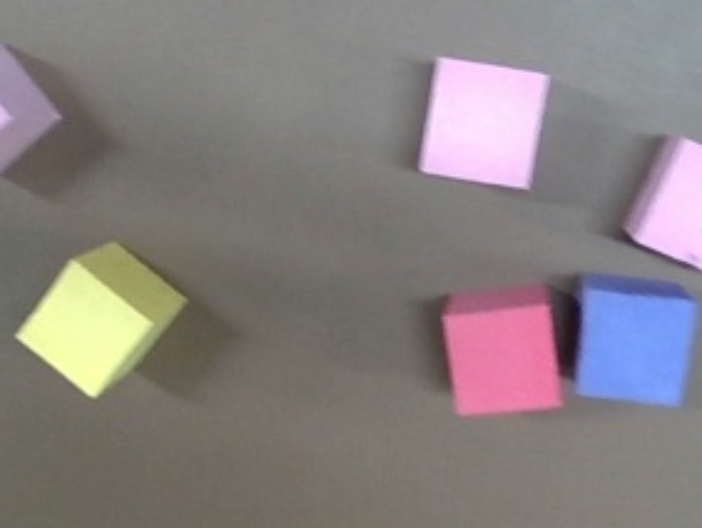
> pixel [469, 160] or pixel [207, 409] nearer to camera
pixel [469, 160]
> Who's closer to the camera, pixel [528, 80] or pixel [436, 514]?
pixel [528, 80]
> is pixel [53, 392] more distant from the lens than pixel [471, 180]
yes
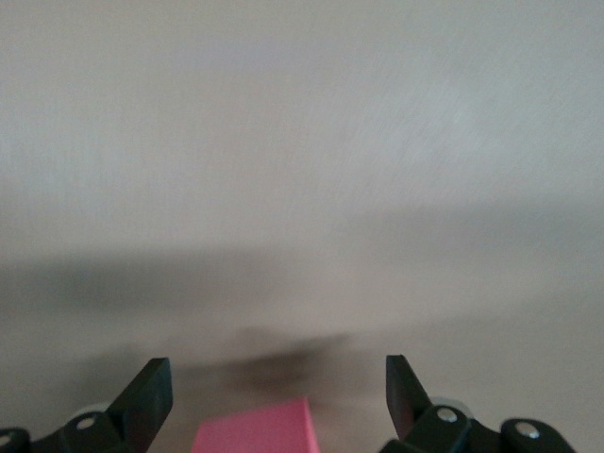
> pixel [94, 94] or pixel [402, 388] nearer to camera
pixel [402, 388]
